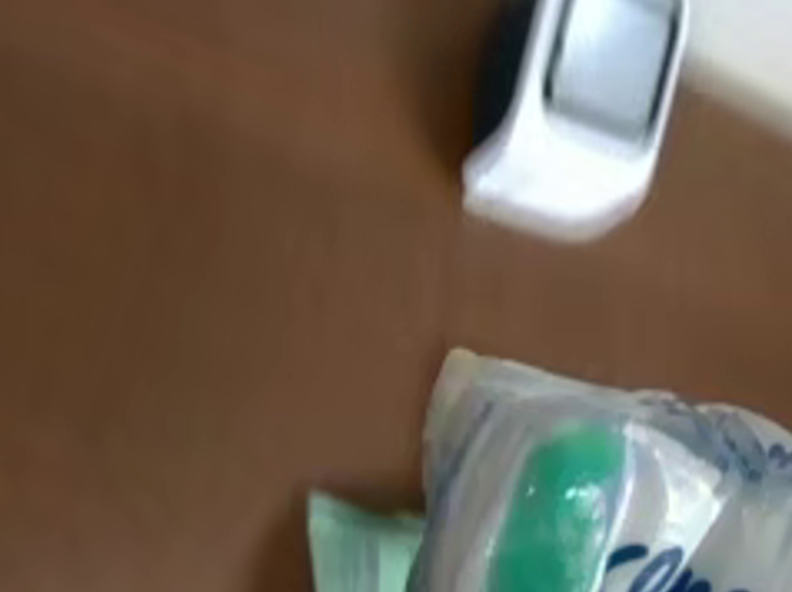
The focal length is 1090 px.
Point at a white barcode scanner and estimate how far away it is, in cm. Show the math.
Pixel: (584, 51)
Edges: (485, 63), (666, 109)
Apparent size = sqrt((666 - 485)**2 + (109 - 63)**2) = 187 px
Real size ~ 9.9 cm
Depth = focal length * real size / apparent size = 1090 * 9.9 / 187 = 57.7 cm
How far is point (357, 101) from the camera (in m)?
0.539
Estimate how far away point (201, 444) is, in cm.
46.7
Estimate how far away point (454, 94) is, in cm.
57.3
